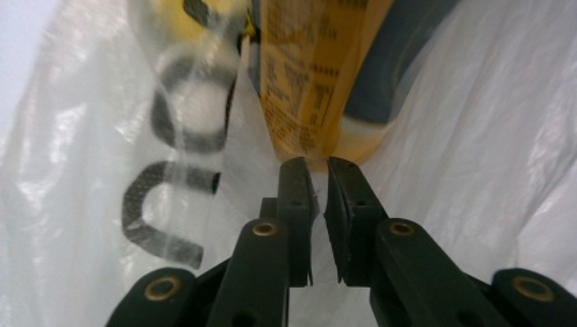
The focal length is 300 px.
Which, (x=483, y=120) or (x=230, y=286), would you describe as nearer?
(x=230, y=286)

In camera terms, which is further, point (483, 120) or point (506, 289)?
point (483, 120)

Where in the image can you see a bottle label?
(313,75)

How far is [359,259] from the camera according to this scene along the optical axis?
0.075 meters

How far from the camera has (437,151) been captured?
138mm

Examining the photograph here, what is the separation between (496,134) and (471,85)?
0.088ft

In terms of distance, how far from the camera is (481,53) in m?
0.145

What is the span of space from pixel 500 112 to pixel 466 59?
3.1cm

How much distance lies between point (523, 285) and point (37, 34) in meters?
0.218

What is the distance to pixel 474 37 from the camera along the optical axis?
5.66 inches

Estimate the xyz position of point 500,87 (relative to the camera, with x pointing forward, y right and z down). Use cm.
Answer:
(14.5, 10.5, -3.8)

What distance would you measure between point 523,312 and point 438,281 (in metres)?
0.015

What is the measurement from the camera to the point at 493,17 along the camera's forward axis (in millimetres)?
144

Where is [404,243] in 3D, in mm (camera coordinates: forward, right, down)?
(61, 24, 17)

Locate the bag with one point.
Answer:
(478, 169)

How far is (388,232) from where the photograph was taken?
65 mm

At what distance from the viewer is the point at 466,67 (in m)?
0.143

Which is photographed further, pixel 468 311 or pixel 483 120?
pixel 483 120

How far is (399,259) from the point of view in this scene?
0.185ft
